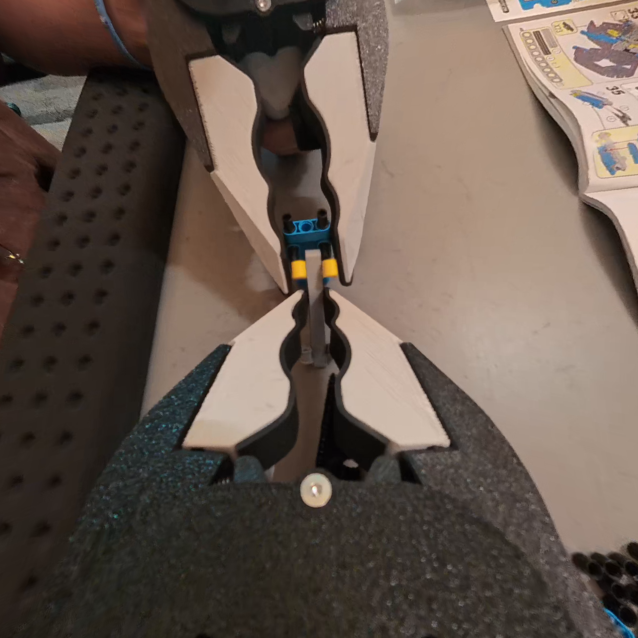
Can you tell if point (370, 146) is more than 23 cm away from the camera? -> no
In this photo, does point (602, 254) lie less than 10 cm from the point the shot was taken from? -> no
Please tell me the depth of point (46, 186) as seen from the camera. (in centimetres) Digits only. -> 25.2
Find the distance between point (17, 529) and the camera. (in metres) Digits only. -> 0.137
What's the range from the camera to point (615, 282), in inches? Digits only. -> 6.5
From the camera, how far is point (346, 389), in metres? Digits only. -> 0.077
